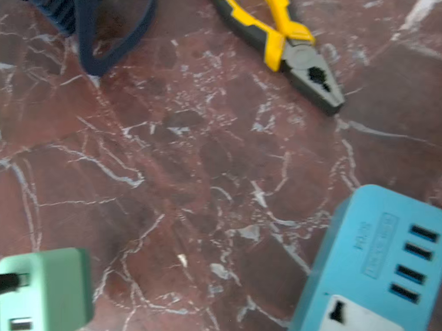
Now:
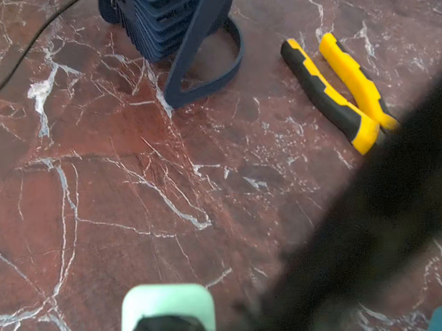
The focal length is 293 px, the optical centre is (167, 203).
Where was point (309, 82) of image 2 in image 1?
[219, 6]
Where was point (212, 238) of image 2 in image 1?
[146, 192]
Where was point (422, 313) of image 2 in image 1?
[326, 210]
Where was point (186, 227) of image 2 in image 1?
[123, 188]
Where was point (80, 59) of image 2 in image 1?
[10, 50]
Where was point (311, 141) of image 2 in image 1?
[228, 70]
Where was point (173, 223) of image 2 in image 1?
[112, 187]
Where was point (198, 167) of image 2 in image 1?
[127, 130]
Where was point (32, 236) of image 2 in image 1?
[7, 228]
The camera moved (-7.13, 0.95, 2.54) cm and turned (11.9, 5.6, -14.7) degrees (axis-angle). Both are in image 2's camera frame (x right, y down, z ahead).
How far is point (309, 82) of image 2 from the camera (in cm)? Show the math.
Same point in image 1: (219, 6)
Lens distortion: small, but non-square pixels can throw off triangulation
Depth ≈ 24.8 cm
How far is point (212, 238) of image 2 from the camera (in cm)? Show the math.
Same point in image 1: (146, 192)
Lens distortion: small
With the camera's turn undone = (146, 192) rotated by (-11.9, -5.6, 14.7) degrees = (112, 244)
Parallax in x = 112 - 212 = -100 px
Pixels from centre = 112 - 167 = -55 px
Depth = (focal length · move right - pixels from centre · move ahead) / parallax = (293 · (-7.13) - (-55) · 2.54) / (-100) = (-2089.09 - (-139.7)) / (-100) = -1949.39 / (-100) = 19.5 cm
